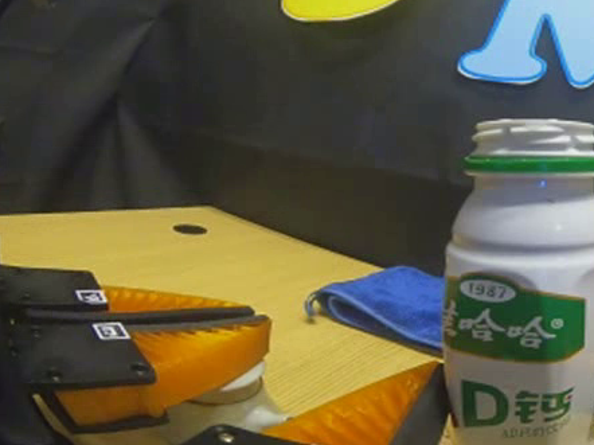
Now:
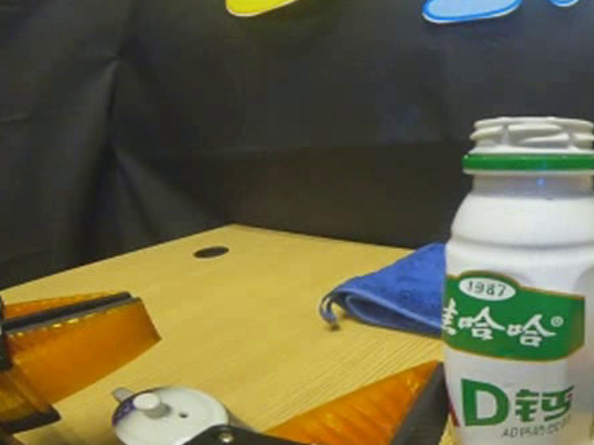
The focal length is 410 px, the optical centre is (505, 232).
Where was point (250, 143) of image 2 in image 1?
[259, 135]
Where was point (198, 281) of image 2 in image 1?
[175, 256]
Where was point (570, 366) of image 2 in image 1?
moved
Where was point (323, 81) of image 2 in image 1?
[345, 98]
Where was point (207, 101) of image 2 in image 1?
[232, 83]
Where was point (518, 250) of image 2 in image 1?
moved
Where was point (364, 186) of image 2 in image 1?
[355, 202]
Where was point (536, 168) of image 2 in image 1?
moved
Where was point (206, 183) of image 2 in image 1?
[205, 160]
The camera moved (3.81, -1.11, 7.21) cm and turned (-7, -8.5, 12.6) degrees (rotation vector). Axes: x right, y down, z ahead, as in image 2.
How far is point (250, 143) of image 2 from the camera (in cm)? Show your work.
Same point in image 1: (259, 135)
Lens distortion: too large to triangulate
Depth by eye: about 53.2 cm
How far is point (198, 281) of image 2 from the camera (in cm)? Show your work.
Same point in image 1: (175, 256)
Lens distortion: too large to triangulate
Depth by eye: about 37.8 cm
